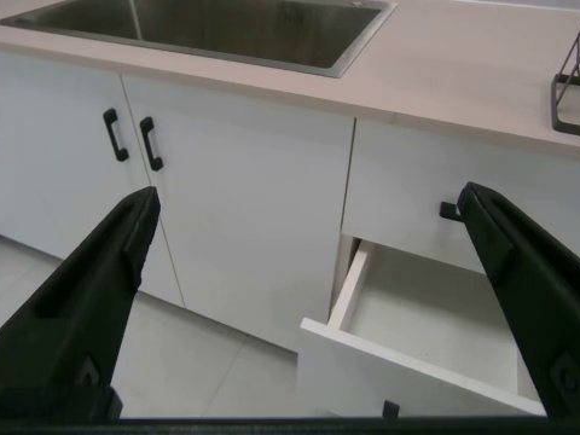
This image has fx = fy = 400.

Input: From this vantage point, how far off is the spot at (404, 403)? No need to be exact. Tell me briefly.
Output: Maybe 513 mm.
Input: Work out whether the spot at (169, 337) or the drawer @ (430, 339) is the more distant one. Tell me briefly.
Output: Probably the spot at (169, 337).
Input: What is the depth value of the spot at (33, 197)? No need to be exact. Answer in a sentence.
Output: It's roughly 924 mm from the lens.
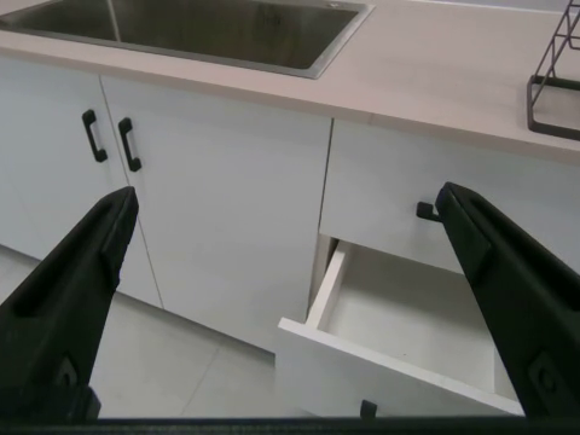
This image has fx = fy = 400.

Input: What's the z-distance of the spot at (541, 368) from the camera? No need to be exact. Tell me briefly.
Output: Somewhere near 87 mm.
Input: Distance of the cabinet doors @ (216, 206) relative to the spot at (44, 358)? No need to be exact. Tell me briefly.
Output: About 613 mm.
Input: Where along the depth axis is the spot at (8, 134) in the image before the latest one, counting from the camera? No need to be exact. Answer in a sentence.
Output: The spot at (8, 134) in the image before the latest one sits about 809 mm away.
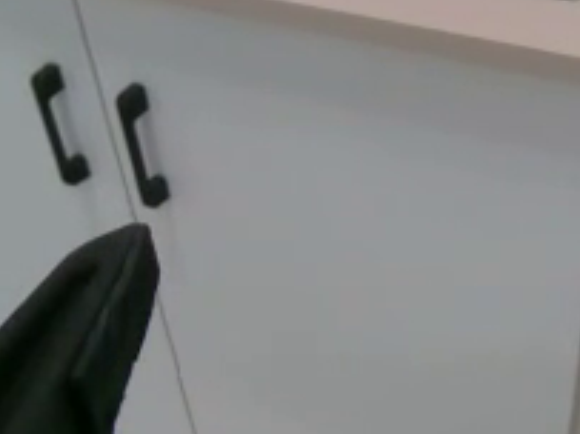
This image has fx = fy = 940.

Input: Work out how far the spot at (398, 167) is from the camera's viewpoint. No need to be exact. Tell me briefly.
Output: About 603 mm from the camera.
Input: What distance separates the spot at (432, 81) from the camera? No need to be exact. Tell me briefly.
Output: About 551 mm.
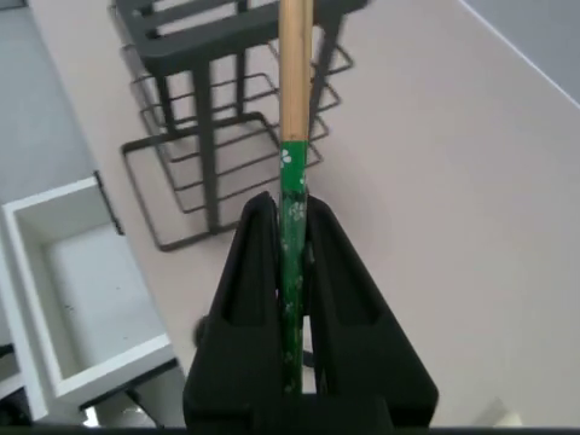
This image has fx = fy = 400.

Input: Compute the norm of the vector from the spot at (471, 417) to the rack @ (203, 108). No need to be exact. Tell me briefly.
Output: Roughly 293 mm.
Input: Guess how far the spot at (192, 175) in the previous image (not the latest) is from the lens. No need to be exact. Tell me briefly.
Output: Roughly 706 mm.
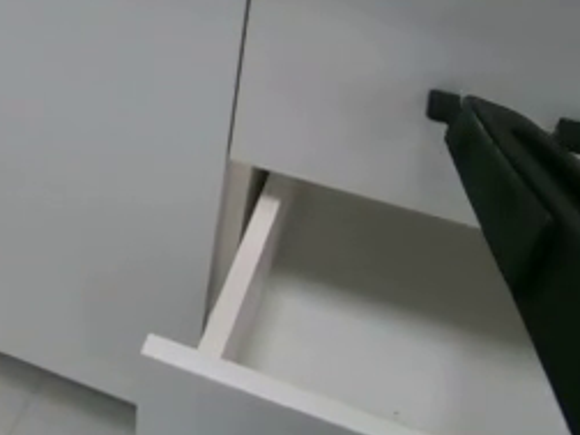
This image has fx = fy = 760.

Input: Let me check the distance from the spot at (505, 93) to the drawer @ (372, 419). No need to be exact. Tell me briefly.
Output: Best guess: 226 mm.
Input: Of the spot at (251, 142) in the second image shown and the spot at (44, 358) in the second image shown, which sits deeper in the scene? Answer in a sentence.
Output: The more distant is the spot at (251, 142) in the second image shown.
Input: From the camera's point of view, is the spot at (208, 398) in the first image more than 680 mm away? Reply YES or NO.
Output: YES
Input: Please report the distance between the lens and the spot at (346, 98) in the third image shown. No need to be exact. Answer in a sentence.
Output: It's about 593 mm away.
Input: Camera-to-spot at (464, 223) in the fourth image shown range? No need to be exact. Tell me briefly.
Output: Maybe 386 mm.
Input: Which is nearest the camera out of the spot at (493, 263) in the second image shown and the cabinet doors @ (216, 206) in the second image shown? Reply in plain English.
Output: The spot at (493, 263) in the second image shown, it seems.
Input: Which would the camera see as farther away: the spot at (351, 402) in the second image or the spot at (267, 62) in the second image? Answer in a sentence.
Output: The spot at (267, 62) in the second image is farther.
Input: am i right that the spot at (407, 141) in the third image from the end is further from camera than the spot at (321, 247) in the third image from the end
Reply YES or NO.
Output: NO
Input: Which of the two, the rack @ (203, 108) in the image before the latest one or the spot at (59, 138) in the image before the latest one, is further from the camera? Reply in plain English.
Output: Looks like the spot at (59, 138) in the image before the latest one.
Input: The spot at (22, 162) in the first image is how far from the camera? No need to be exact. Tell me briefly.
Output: 849 mm from the camera.
